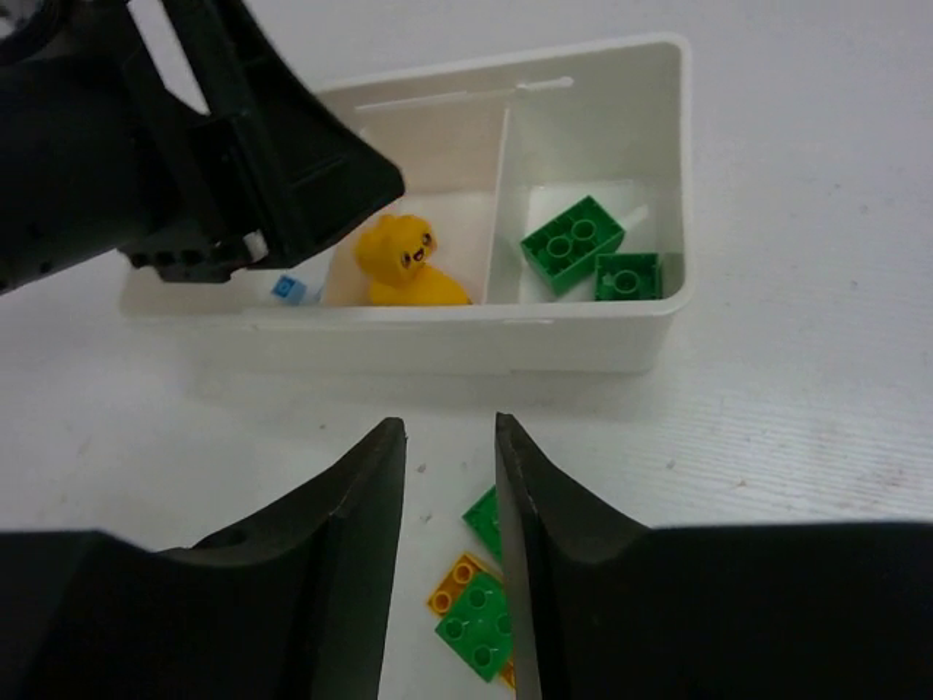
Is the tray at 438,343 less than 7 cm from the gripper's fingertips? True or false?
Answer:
False.
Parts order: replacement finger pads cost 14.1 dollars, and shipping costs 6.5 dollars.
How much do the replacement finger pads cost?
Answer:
The replacement finger pads cost 14.1 dollars.
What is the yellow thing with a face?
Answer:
A yellow toy figure
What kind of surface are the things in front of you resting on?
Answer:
A plain, pale, flat surface
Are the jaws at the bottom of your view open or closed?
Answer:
Open
